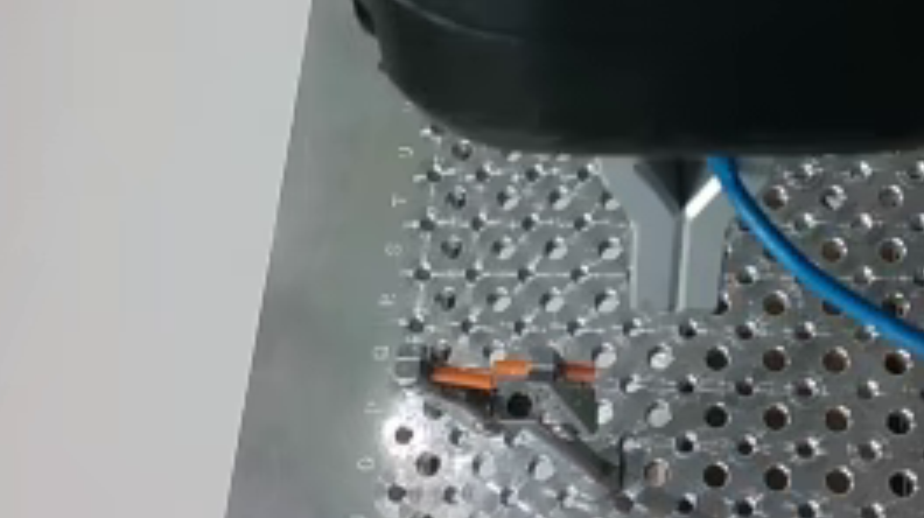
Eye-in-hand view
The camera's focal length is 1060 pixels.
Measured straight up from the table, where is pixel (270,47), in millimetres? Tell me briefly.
Its height is 0 millimeters.
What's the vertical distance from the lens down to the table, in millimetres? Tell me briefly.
It's 363 millimeters up.
